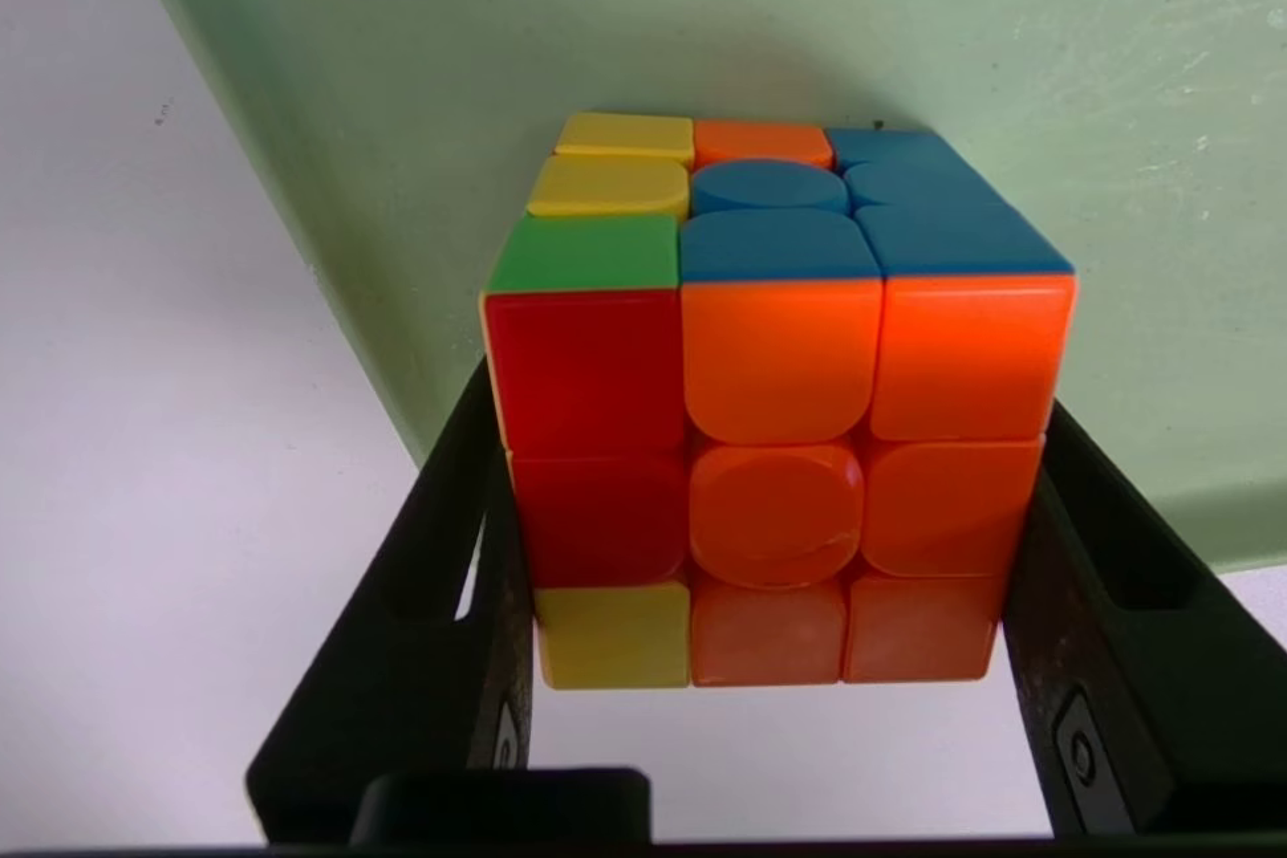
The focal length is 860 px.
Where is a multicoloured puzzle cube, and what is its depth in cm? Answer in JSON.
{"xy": [780, 296], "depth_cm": 8.7}
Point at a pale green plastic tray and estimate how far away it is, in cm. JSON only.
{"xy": [1229, 80], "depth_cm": 11.7}
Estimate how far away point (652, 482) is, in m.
0.10
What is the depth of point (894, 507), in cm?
10.1
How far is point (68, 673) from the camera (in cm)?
21.6
